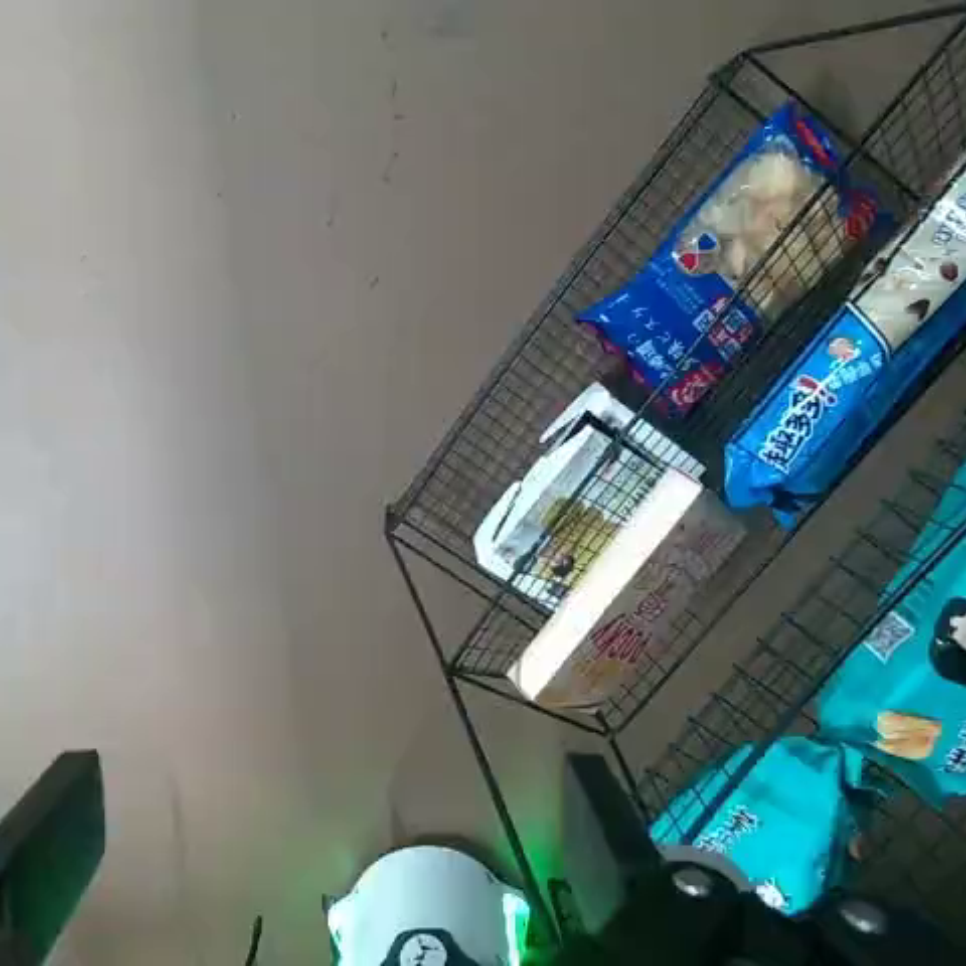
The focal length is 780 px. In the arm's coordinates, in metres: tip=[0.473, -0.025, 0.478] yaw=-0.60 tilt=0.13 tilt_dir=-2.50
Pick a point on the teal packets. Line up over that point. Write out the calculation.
Teal packets: pixel (940, 667)
Spot straight below the gripper: (396, 416)
Offset right in the picture ≈ 0.179 m
Offset up in the picture ≈ -0.024 m
Picture right, in the arm's axes = (cos(yaw), sin(yaw)) = (cos(-0.60), sin(-0.60)) = (0.825, -0.565)
Picture up, in the arm's axes = (-sin(yaw), cos(yaw)) = (0.565, 0.825)
Move = offset right · picture right + offset up · picture up = 0.179 · (0.825, -0.565) + (-0.024) · (0.565, 0.825) = (0.134, -0.121) m
New position = tip + move = (0.473, -0.025) + (0.134, -0.121) = (0.607, -0.146) m
Distance to move = √(0.134² + (-0.121)²) = 0.181 m
Lined up already (within 0.02 m)? 0.181 ≥ 0.02, so no
